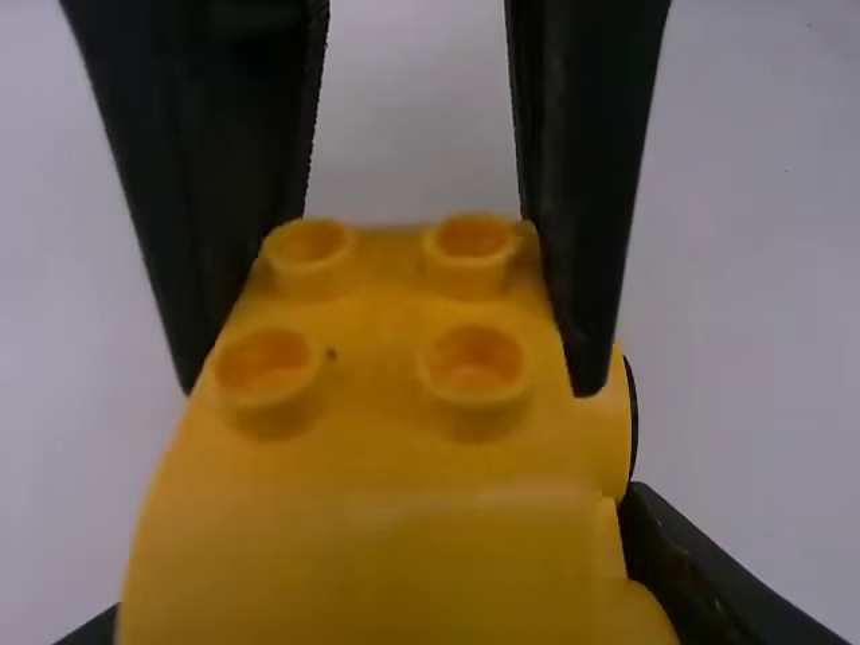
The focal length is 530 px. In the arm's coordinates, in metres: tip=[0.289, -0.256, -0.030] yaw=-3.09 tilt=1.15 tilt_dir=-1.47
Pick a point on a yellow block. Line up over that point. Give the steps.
Yellow block: pixel (386, 470)
Spot straight below the gripper: (444, 517)
Error right in the picture ~ 0.001 m
Error up in the picture ~ -0.018 m (measured parallel to the ground, though from here the point appears above the landing spot)
Picture right, in the arm's axes = (cos(yaw), sin(yaw)) = (cos(-3.09), sin(-3.09)) = (-0.999, -0.052)
Picture up, in the arm's axes = (-sin(yaw), cos(yaw)) = (0.052, -0.999)
Move = error right * picture right + error up * picture up = 0.001 * (-0.999, -0.052) + (-0.018) * (0.052, -0.999) = (-0.002, 0.018) m
Goal = tip + move = (0.289, -0.256) + (-0.002, 0.018) = (0.287, -0.238) m
Distance to move = sqrt((-0.002)**2 + 0.018**2) = 0.018 m
Lined up to begin with (within 0.02 m)? 0.018 < 0.02, so yes
